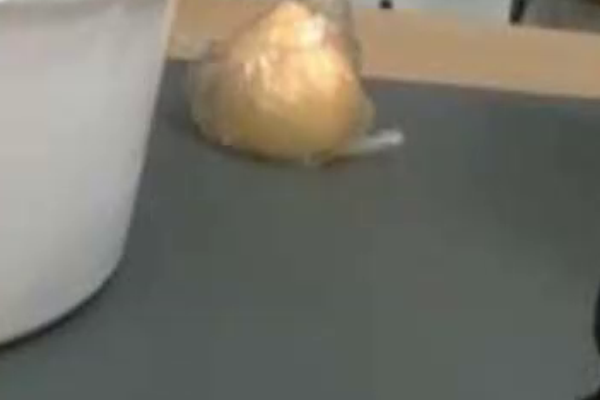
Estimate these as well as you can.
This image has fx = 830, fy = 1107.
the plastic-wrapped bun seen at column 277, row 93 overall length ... 9 cm.
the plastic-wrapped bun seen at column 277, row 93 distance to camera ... 42 cm.
